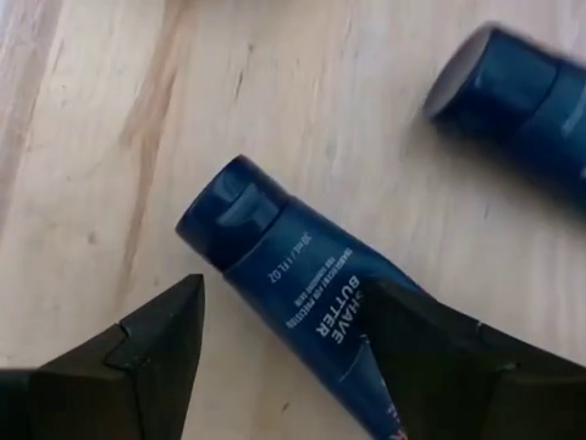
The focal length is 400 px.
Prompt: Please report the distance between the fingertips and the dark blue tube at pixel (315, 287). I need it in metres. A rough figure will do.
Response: Around 0.02 m

